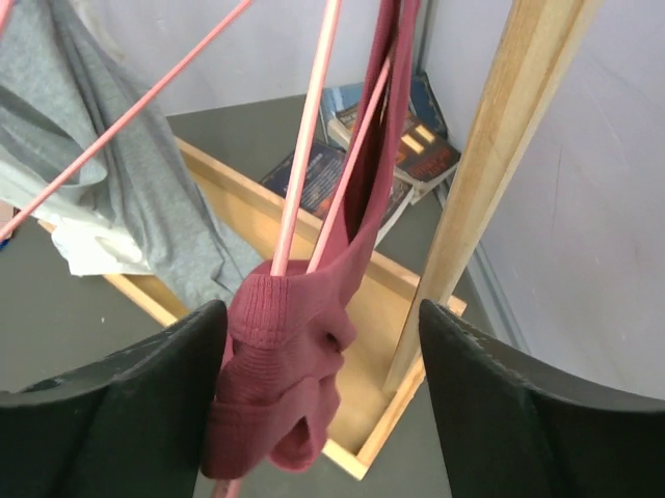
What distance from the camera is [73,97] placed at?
377 millimetres

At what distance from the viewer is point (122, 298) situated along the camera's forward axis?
1.898ft

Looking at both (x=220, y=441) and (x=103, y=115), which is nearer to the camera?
(x=220, y=441)

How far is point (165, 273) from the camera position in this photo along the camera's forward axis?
0.55m

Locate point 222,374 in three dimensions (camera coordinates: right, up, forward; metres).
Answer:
(-0.033, -0.037, 0.122)

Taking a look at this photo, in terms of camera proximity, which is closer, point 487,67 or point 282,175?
point 487,67

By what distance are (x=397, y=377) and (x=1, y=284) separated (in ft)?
1.93

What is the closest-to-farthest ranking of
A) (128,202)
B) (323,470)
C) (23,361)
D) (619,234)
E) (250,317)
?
1. (250,317)
2. (619,234)
3. (323,470)
4. (128,202)
5. (23,361)

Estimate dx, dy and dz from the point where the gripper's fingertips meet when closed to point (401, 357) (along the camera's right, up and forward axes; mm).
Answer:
(64, -72, 207)

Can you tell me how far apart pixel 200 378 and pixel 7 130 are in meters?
0.45

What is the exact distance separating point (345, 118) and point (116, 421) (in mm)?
661

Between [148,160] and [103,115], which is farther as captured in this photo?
[148,160]

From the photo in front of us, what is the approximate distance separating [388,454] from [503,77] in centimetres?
44.8

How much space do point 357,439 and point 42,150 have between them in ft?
1.58

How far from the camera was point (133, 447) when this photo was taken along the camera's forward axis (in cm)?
7.6

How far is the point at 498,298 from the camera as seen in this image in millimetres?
586

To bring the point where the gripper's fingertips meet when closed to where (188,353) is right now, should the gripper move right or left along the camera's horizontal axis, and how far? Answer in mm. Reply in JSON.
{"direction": "left", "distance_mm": 34}

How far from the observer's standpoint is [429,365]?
0.13 m

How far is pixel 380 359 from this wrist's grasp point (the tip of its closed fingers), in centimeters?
39.2

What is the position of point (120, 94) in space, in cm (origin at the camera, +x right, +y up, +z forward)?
(-22.0, 16.3, 41.7)

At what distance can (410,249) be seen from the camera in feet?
1.99

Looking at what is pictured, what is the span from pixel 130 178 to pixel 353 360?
0.35m

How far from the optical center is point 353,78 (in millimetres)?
774

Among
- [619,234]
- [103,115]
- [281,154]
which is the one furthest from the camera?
[281,154]

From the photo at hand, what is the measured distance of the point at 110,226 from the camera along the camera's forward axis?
543 mm

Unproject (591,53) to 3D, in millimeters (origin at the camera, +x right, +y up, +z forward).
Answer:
(235, 180, 364)

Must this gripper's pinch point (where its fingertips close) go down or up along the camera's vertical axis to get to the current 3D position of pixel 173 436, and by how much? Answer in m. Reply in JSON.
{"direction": "down", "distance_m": 0.023}
